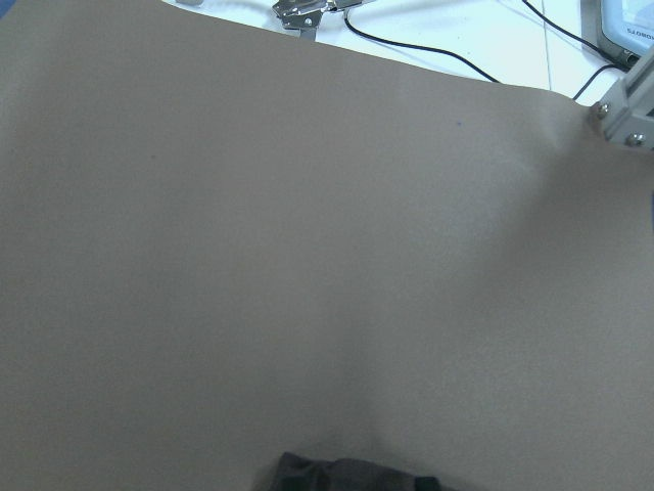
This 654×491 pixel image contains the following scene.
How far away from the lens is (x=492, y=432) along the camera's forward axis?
200 millimetres

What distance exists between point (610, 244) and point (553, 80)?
29.3 centimetres

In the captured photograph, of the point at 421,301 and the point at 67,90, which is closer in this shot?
the point at 421,301

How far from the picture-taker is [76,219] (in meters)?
0.221

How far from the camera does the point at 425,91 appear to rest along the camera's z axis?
0.296 metres

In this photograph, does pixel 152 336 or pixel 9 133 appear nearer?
pixel 152 336

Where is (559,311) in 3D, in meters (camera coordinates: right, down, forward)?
(0.114, 0.031, 0.233)

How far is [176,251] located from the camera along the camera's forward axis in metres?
0.220

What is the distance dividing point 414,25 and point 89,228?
0.409 metres

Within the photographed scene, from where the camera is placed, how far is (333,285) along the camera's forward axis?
0.731 ft

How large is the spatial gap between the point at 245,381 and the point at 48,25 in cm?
24.2

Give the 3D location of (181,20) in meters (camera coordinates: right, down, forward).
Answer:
(-0.091, -0.141, 0.296)

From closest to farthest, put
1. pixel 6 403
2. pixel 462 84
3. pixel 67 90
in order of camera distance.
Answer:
pixel 6 403
pixel 67 90
pixel 462 84

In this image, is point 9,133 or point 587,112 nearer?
point 9,133

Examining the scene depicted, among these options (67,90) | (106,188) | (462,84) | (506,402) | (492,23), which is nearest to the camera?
(506,402)

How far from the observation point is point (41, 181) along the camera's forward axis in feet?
0.748

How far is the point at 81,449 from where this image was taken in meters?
0.176

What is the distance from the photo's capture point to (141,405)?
0.186 m

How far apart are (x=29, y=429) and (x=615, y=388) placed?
0.247 metres

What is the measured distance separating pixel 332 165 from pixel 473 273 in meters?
0.093

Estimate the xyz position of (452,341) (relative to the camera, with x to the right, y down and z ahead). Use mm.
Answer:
(57, 42, 218)

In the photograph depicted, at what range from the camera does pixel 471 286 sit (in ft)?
0.765

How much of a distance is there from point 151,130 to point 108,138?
0.071ft
